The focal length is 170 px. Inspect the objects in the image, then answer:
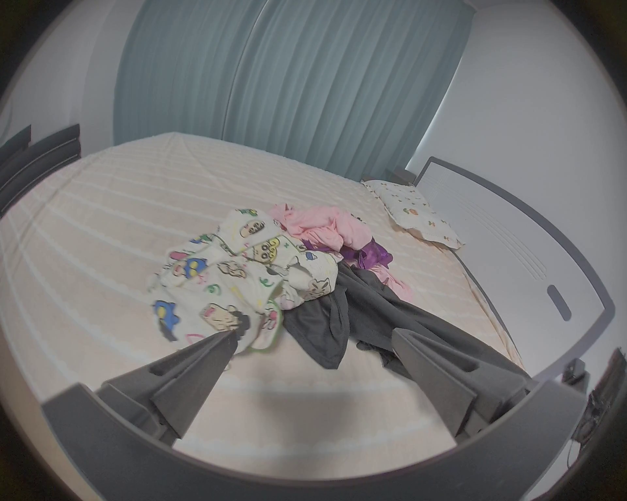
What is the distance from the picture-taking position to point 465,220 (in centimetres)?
72.1

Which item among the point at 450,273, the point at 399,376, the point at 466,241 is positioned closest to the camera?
the point at 399,376

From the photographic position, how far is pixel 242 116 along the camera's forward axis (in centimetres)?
115.8

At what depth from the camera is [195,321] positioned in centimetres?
14.8

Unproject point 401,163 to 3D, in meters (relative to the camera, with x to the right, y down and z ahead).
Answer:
(0.866, -0.851, 1.431)

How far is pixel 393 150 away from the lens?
1.37 metres

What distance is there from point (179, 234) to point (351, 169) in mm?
1563

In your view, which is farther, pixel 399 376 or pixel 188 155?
pixel 188 155

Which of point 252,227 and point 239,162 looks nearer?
point 252,227

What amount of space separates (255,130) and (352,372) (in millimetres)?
1695

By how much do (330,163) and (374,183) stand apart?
54.6 centimetres

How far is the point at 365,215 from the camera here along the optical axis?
69.2cm

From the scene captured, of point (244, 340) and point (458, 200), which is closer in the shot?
point (244, 340)

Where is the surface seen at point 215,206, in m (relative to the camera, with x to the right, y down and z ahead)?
(-0.251, -0.111, 0.393)

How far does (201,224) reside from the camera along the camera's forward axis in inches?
12.95

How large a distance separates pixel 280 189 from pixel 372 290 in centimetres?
50.6

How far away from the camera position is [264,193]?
0.53 metres

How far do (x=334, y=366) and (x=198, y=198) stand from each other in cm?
49.3

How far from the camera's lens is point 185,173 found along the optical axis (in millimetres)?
477

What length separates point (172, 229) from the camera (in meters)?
0.29

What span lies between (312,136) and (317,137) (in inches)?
1.90

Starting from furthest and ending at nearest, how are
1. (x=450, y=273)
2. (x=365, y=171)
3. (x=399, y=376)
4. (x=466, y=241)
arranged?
(x=365, y=171)
(x=466, y=241)
(x=450, y=273)
(x=399, y=376)

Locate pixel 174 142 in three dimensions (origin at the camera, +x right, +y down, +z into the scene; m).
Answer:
(-0.812, -0.637, 0.718)
